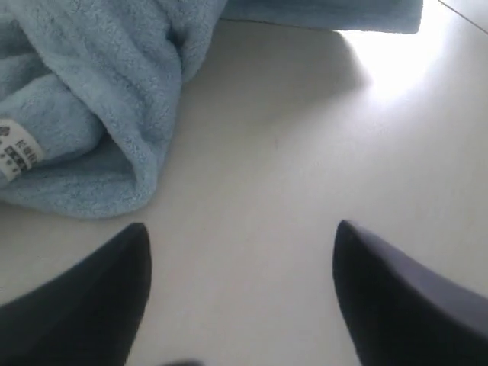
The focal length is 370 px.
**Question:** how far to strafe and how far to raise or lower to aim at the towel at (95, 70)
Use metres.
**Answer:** Left by 0.085 metres and up by 0.047 metres

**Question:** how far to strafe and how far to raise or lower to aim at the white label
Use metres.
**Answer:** Left by 0.107 metres and up by 0.014 metres

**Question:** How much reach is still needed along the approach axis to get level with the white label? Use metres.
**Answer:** Around 0.071 metres

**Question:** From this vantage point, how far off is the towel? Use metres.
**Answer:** Around 0.215 metres

